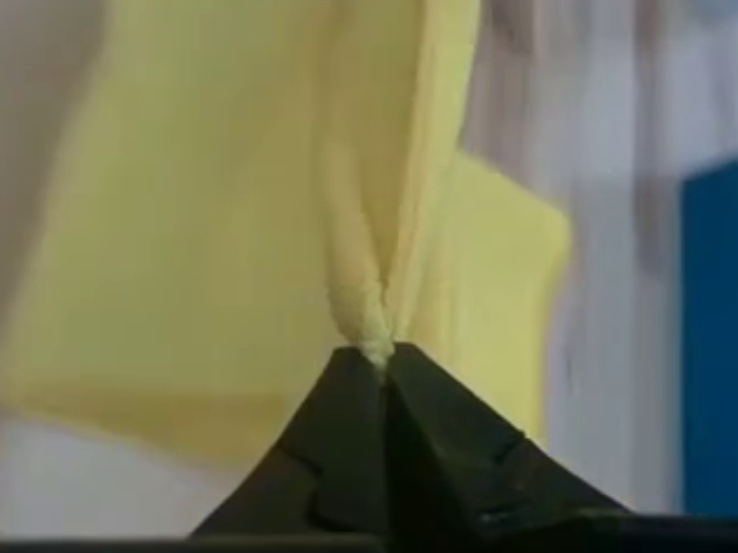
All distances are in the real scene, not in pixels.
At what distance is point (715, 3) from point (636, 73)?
0.12m

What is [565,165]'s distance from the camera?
41.0 centimetres

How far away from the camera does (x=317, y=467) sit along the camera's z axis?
2.76 inches

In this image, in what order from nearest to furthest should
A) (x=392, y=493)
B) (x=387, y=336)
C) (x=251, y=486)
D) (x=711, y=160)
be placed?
(x=251, y=486) < (x=392, y=493) < (x=387, y=336) < (x=711, y=160)

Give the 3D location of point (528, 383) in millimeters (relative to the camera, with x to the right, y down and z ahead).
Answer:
(70, 47, 355)

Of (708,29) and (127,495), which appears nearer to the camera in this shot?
(127,495)

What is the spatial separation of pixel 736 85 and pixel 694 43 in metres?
0.06

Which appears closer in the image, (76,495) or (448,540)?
(448,540)

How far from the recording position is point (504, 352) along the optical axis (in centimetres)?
34.4

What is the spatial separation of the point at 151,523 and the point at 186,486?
1.6 centimetres

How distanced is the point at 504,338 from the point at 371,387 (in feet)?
0.85

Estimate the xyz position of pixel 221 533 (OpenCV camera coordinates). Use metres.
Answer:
(-0.011, 0.019, 0.058)

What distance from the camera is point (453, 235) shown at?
331mm

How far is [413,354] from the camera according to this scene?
0.342 ft

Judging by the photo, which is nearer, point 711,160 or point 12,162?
point 12,162

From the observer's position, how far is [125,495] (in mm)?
218

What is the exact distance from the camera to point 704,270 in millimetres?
474

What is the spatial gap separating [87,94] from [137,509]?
0.414 ft

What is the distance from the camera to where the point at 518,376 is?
0.35 metres

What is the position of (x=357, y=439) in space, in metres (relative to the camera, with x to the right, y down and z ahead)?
(-0.001, 0.016, 0.077)

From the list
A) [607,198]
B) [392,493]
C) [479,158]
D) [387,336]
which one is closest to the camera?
[392,493]

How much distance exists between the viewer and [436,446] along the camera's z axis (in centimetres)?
7.6

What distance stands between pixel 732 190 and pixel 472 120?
200mm
